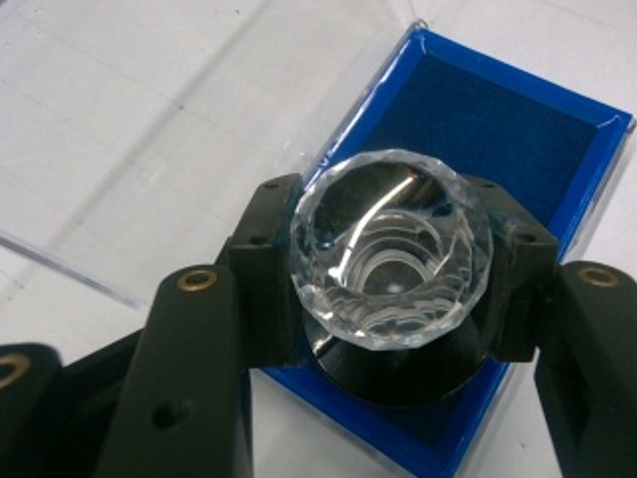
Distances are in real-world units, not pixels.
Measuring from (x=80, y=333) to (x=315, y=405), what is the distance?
89 millimetres

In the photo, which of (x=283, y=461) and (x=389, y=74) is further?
(x=389, y=74)

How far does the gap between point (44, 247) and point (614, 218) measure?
0.677ft

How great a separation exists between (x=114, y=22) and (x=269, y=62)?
0.079 m

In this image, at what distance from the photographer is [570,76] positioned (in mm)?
161

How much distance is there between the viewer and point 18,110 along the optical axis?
0.196 metres

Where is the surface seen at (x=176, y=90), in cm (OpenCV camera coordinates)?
(-5.9, -6.2, 18.7)

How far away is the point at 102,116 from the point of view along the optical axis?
0.188m

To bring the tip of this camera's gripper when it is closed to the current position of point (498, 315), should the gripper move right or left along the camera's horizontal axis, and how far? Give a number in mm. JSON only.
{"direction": "right", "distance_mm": 23}

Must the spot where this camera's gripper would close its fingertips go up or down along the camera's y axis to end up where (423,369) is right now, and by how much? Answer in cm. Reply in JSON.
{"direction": "down", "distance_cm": 3.4}

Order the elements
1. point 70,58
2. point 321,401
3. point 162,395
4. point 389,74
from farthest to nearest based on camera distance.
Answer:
point 70,58, point 389,74, point 321,401, point 162,395

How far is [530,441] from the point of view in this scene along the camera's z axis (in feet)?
0.402

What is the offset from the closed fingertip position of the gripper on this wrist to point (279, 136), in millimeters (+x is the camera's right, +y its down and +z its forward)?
(-29, -36, 65)

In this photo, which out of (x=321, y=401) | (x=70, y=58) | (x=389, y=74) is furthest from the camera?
(x=70, y=58)

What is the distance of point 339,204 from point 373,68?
0.102 metres

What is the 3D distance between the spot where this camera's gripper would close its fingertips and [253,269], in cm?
3.7

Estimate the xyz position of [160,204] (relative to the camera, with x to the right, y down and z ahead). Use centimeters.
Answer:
(-5.9, -1.3, 16.9)

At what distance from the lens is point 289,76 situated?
0.181 m

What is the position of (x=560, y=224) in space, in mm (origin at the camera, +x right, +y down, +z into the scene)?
(75, -5, 128)

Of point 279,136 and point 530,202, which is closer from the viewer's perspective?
point 530,202

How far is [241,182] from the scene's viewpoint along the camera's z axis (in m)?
0.167

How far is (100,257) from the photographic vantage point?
16.5 cm

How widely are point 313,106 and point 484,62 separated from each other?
0.067 metres

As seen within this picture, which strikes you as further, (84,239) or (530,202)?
(84,239)

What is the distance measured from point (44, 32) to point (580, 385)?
251mm

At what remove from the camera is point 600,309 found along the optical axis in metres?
0.065

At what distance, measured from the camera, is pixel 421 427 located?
115mm
